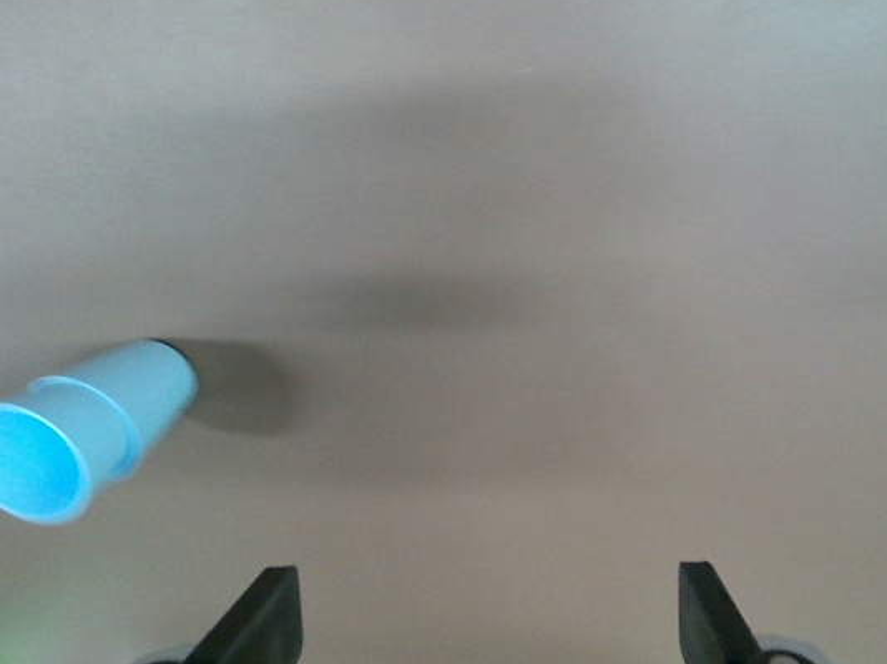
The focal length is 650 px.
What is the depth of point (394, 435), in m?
0.486
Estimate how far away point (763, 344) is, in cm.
42.1
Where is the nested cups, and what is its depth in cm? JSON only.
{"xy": [92, 427], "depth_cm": 37.6}
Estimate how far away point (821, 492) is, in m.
0.460
